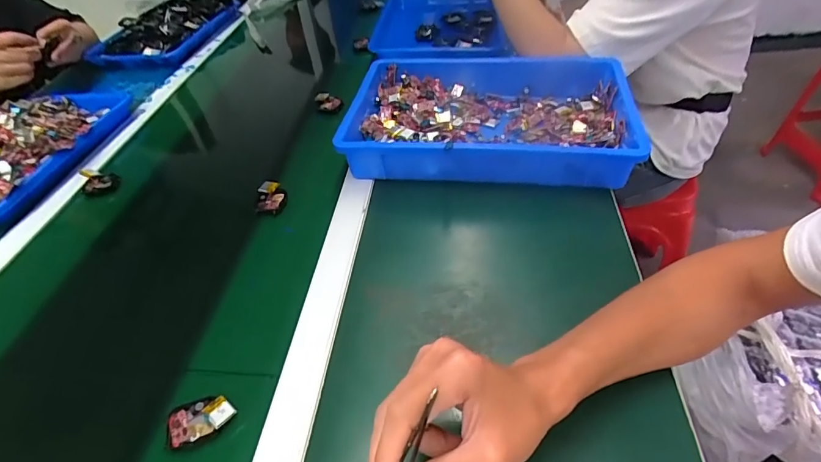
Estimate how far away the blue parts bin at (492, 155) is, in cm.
63.3
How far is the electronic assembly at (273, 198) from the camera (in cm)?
58.3
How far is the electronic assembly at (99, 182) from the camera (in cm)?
65.7
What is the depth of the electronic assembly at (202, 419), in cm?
38.0
